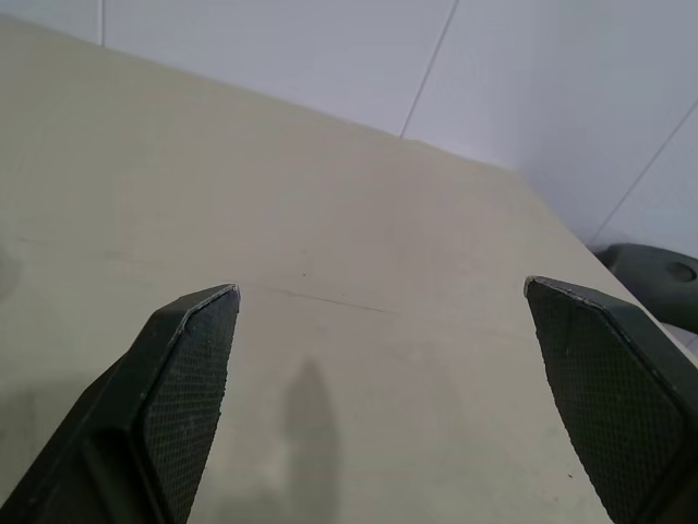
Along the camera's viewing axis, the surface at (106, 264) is 0.216 m out.
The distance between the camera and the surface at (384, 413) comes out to 0.202 m.
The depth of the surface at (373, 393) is 0.210 m.
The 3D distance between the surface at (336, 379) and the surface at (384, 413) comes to 0.028 m.
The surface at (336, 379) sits 0.210 m from the camera.
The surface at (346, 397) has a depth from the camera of 0.203 m.
